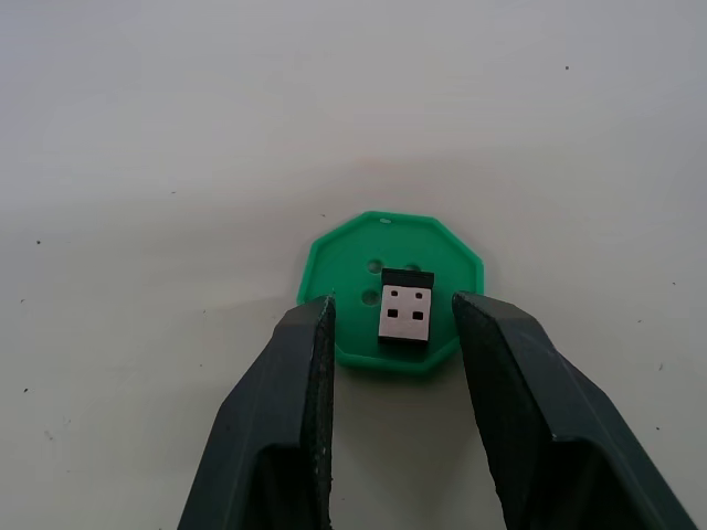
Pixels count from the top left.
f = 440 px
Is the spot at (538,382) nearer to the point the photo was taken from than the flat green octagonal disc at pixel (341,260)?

yes

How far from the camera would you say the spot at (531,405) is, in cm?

approx. 6.1cm

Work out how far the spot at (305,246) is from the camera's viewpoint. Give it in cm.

approx. 13.0cm

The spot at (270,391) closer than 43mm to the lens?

no

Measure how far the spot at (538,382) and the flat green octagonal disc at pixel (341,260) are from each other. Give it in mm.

approx. 65mm

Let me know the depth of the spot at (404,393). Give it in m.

approx. 0.100m

